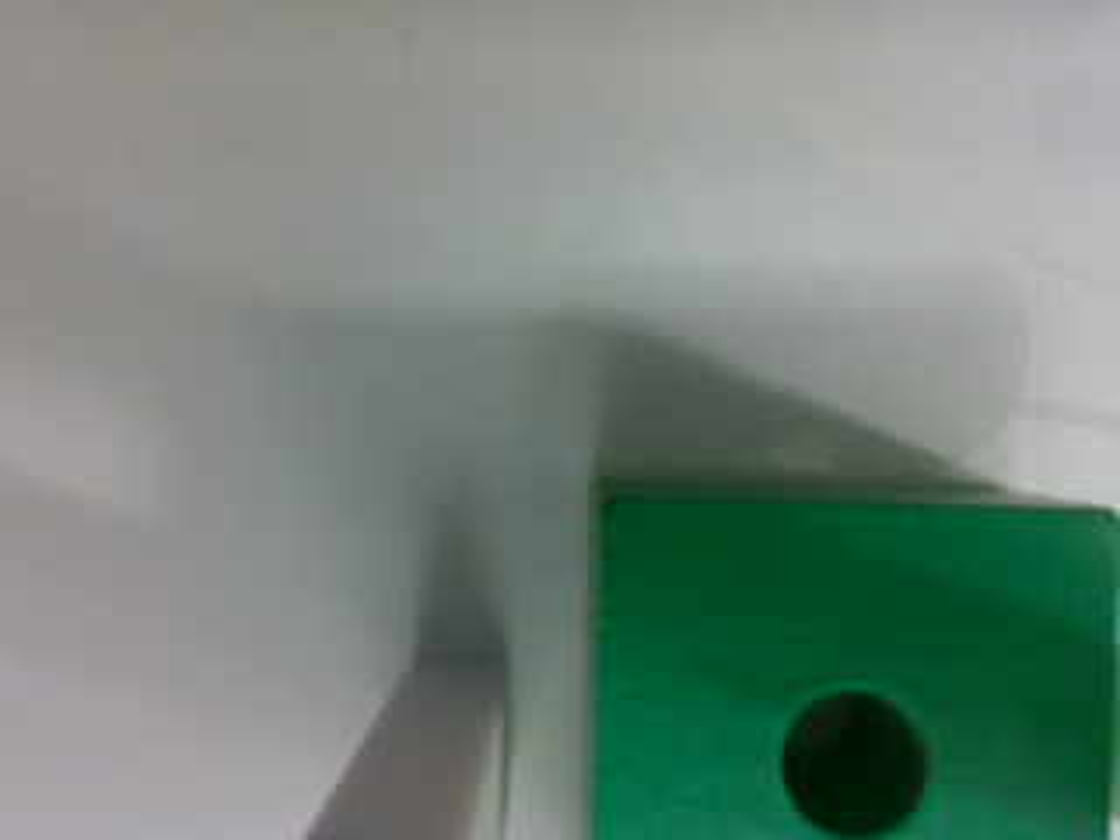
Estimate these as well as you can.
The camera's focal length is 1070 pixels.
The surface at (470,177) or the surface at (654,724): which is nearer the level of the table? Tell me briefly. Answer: It's the surface at (470,177).
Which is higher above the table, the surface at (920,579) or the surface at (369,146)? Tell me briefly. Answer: It's the surface at (920,579).
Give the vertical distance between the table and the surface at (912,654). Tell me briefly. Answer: It's 30mm up.
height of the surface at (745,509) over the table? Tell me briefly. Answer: Its height is 30mm.
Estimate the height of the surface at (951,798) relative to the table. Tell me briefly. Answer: It's 30mm up.
